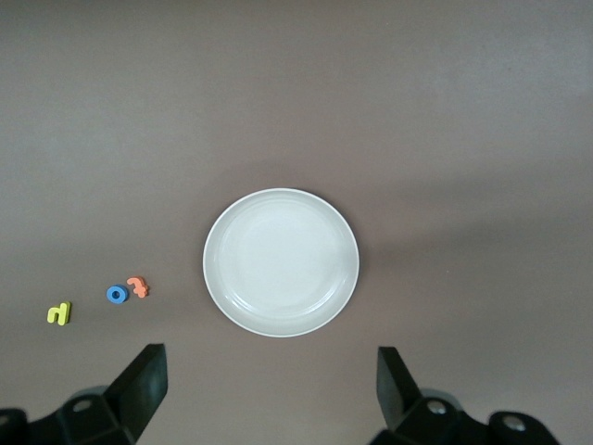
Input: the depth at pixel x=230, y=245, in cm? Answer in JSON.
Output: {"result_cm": 46.8}
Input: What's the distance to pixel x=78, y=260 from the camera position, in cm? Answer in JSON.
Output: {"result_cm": 47.6}
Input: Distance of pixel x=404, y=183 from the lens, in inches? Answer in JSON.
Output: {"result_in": 18.2}
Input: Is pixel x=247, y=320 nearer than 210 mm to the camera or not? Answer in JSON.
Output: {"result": false}
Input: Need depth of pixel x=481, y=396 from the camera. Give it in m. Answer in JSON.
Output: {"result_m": 0.523}
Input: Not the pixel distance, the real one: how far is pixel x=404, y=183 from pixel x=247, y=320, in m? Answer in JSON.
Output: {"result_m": 0.274}
